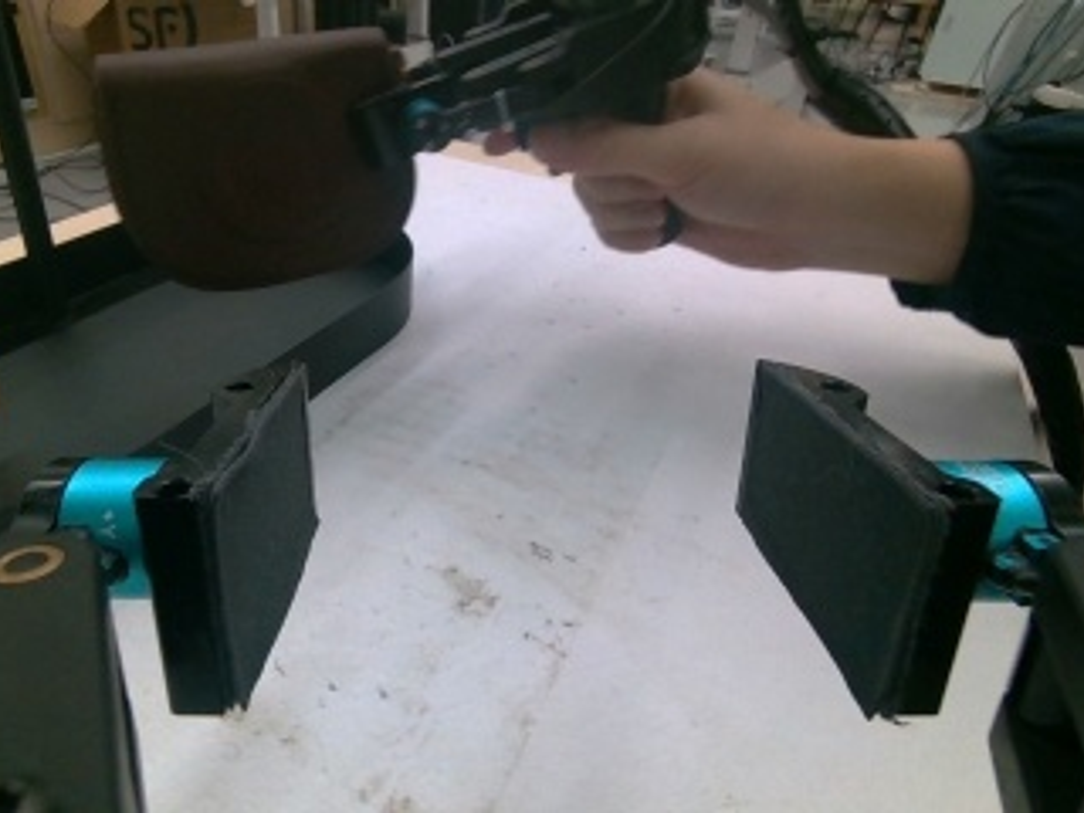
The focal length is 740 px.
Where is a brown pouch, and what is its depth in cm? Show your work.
Pixel: (255, 204)
Opposite edges: (110, 178), (363, 151)
Apparent span = √((363 - 110)² + (178 - 151)²) = 254 px
Real span ≈ 8.9 cm
Depth = focal length × real span / apparent span = 740 × 8.9 / 254 = 25.9 cm
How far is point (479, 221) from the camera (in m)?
0.496
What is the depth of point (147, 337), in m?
0.345
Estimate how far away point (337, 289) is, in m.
0.397
